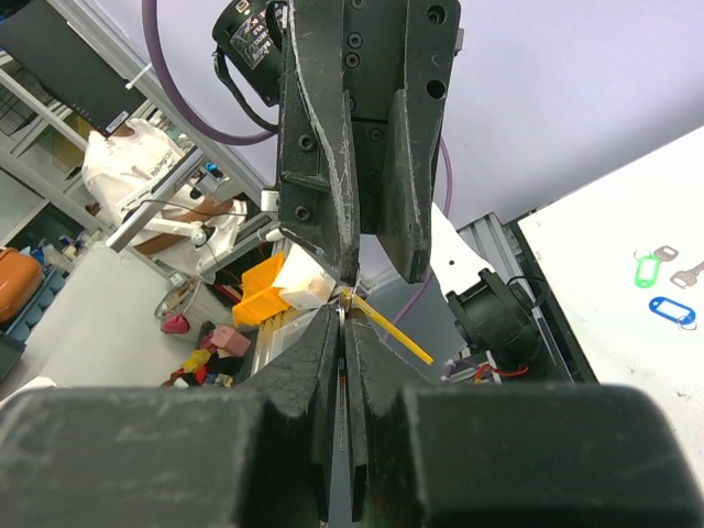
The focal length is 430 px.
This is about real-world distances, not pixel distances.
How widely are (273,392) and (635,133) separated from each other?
80.1cm

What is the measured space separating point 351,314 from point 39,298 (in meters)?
2.57

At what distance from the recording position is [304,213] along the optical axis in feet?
0.60

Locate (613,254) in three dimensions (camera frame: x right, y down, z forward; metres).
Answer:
(0.359, -0.011, 0.584)

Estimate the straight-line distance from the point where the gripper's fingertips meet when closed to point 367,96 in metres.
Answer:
0.09

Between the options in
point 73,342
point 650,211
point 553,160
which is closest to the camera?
point 650,211

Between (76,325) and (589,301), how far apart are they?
242.4 centimetres

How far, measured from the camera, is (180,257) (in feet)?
4.81

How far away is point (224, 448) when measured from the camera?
32mm

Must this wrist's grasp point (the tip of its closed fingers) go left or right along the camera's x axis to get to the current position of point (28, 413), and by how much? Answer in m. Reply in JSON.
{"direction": "left", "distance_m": 0.021}

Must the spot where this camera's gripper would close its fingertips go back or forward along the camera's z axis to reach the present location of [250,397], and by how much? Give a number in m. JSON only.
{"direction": "back", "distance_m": 0.111}

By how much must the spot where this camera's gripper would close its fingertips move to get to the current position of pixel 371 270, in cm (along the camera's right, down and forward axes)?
(4.6, -0.4, 71.9)

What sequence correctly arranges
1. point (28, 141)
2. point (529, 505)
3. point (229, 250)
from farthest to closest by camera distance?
point (28, 141) → point (229, 250) → point (529, 505)

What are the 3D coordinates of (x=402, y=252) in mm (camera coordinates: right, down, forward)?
(16, -3, 132)

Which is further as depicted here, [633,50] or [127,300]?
[127,300]

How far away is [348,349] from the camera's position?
115 mm

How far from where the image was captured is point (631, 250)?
1.873 ft

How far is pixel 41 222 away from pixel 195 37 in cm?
267.5

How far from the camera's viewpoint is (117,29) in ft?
1.83

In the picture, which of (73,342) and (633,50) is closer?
(633,50)

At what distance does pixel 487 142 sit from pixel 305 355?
2.216ft

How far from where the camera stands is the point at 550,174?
0.73 metres

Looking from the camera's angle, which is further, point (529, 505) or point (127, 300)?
point (127, 300)

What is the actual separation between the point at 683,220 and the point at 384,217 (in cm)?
56.7

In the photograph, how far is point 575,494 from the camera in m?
0.03

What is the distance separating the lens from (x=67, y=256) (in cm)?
254.5

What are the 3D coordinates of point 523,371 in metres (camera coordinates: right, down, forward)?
(0.218, 0.137, 0.543)
